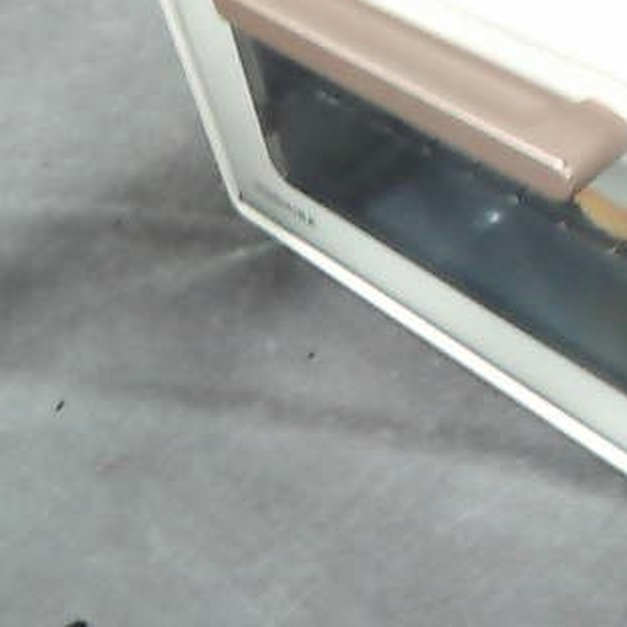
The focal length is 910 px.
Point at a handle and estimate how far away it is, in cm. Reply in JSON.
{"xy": [545, 140], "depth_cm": 23.1}
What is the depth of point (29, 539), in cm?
41.0
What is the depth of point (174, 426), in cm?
43.2
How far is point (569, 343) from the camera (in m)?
0.338
